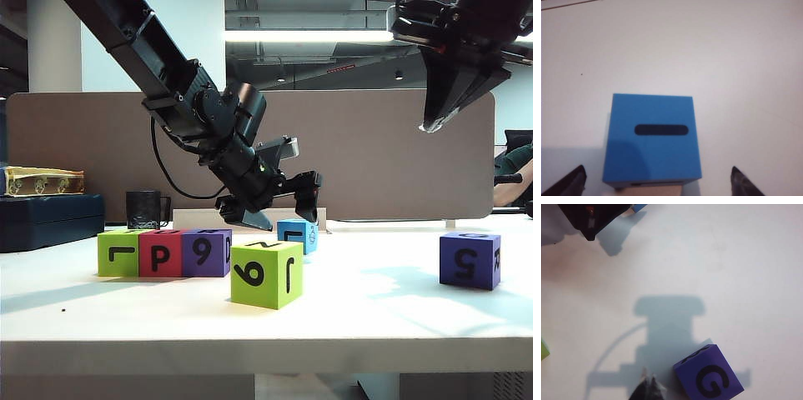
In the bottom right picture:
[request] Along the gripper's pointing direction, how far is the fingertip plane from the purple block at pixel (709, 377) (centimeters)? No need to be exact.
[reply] 8
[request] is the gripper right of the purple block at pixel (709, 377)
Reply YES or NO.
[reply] NO
